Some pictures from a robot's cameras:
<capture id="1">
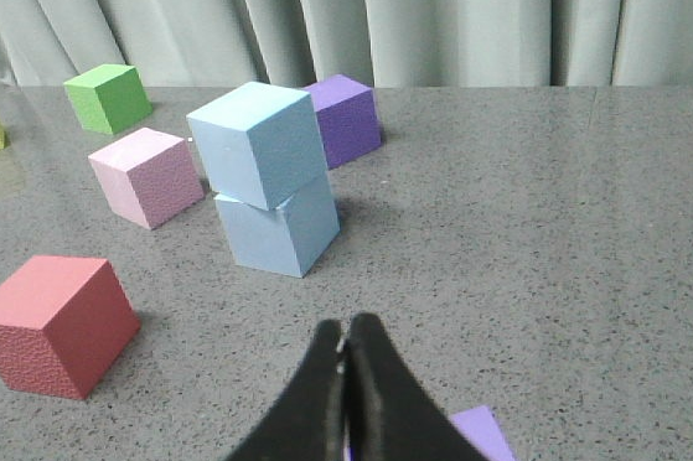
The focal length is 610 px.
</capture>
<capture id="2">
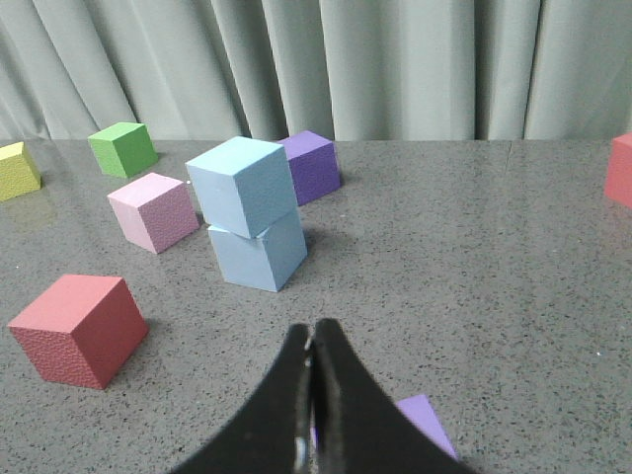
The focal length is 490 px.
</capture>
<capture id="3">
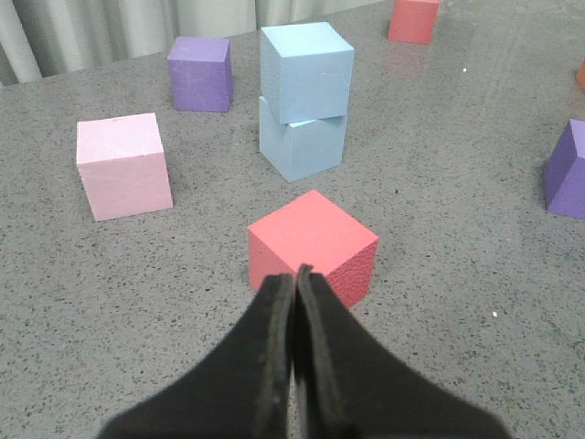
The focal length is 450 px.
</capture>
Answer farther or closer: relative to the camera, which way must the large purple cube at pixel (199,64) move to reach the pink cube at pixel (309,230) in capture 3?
closer
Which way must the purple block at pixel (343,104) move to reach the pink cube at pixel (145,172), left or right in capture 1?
left
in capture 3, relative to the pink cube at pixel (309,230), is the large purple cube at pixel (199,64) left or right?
left
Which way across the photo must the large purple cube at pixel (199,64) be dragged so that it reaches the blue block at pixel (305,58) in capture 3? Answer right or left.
right
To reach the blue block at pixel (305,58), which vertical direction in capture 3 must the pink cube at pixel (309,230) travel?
up
